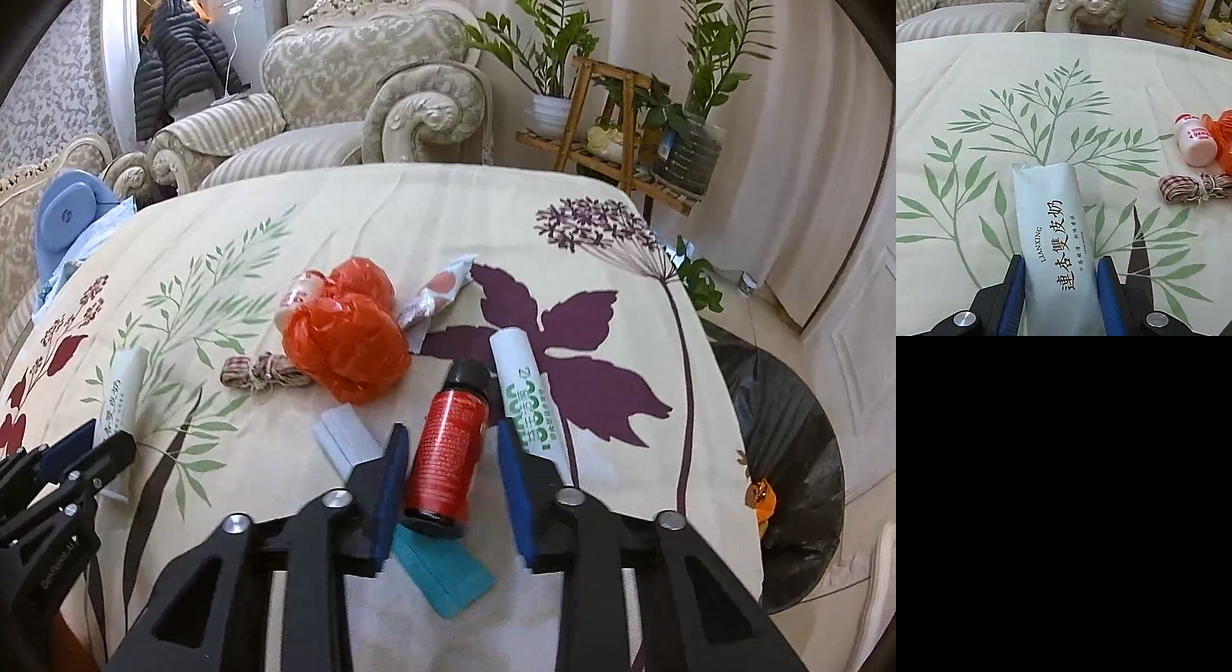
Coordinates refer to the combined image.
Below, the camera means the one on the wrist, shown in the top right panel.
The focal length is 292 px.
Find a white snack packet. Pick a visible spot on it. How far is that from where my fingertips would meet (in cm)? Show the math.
Where the fingertips would meet: at (1062, 269), depth: about 13.1 cm
White snack packet: at (1056, 252), depth: about 11.8 cm
Ahead = object depth - fingertip depth = 11.8 - 13.1 = -1.3 cm
Right of the fingertips: about -0.2 cm
Down from the fingertips: about -1.0 cm
Total distance = sqrt(ahead^2 + right^2 + down^2) = sqrt((-1.3)^2 + (-0.2)^2 + (-1.0)^2) = 1.7 cm
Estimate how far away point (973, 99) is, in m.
0.239
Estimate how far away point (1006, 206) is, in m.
0.162
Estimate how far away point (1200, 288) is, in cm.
13.1
